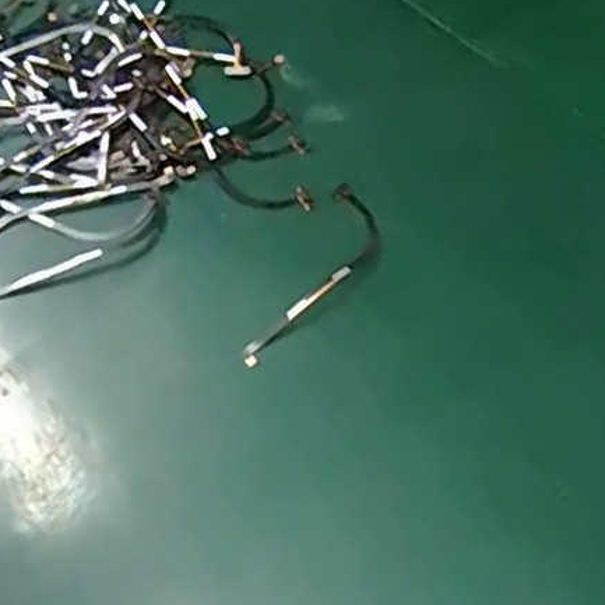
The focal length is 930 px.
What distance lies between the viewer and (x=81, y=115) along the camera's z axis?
0.362m

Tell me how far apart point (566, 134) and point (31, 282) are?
0.227 meters

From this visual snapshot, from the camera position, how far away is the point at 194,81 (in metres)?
0.375

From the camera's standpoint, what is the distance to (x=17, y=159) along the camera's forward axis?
35.2cm

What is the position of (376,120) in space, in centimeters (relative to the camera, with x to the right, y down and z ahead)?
(3.0, -7.5, 37.6)

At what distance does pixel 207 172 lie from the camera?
356mm

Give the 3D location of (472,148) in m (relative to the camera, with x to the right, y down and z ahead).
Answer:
(0.069, -0.064, 0.379)

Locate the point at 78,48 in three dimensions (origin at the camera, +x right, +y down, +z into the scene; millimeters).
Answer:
(-96, -109, 381)

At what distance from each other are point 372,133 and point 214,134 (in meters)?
0.064

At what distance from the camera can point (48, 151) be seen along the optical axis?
355 mm

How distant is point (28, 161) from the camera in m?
0.353

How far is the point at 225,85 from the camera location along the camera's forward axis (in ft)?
1.246

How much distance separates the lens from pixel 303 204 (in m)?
0.353

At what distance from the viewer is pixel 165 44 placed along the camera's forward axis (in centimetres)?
38.5
